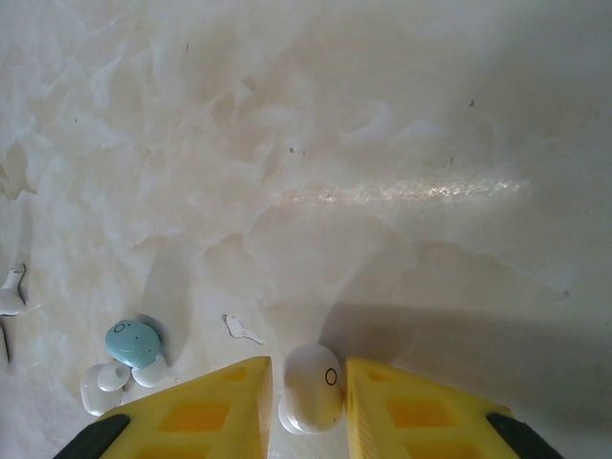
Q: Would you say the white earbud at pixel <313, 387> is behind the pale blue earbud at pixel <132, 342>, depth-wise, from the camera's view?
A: Nope
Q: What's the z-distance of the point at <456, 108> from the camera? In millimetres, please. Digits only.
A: 75
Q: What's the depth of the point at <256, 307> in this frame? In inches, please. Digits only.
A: 4.5
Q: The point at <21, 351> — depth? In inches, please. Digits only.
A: 9.0
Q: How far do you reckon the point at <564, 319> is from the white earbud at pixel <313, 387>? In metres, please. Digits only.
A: 0.057
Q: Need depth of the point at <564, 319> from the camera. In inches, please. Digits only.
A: 2.8
